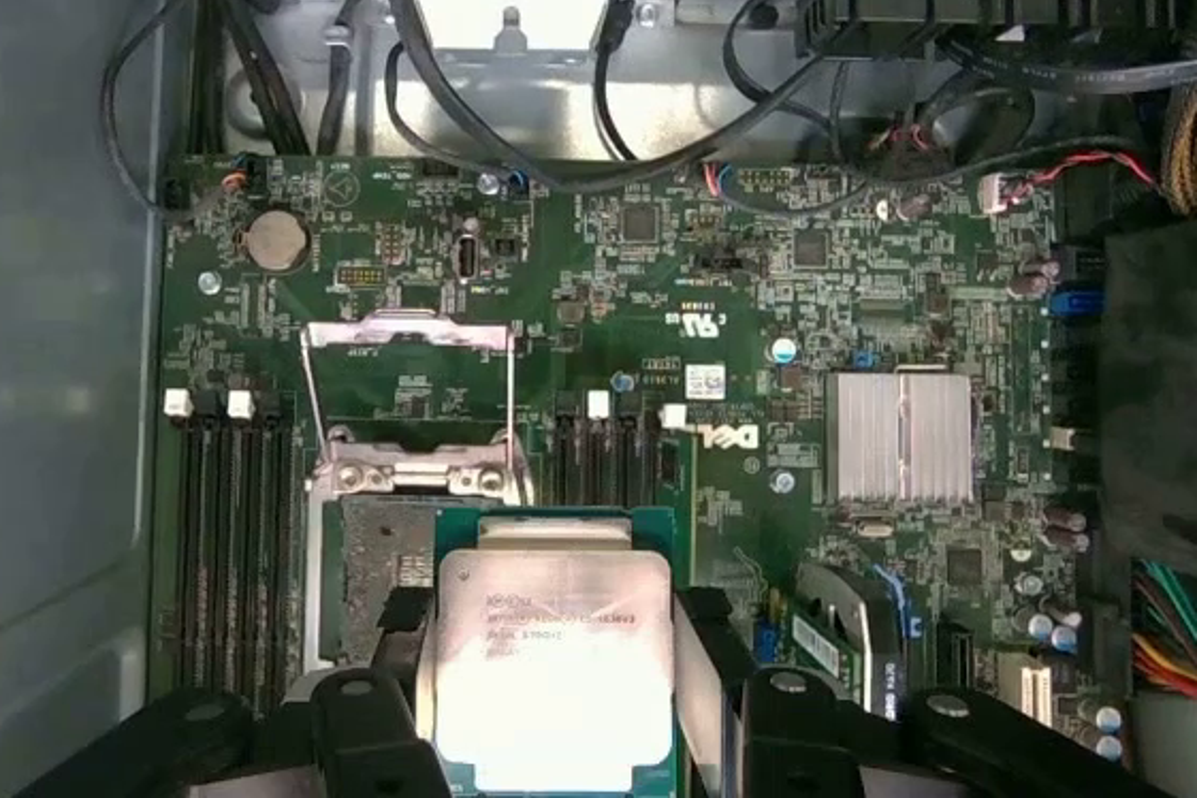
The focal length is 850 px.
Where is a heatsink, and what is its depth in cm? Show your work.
Pixel: (901, 429)
Edge pixels: (828, 438), (971, 438)
Span in the image = 971 - 828 = 143 px
True span ≈ 4.6 cm
Distance from the camera = focal length × true span / span in the image = 850 × 4.6 / 143 = 27.3 cm
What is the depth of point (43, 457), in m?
0.222
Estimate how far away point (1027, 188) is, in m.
0.287
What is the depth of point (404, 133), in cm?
28.9
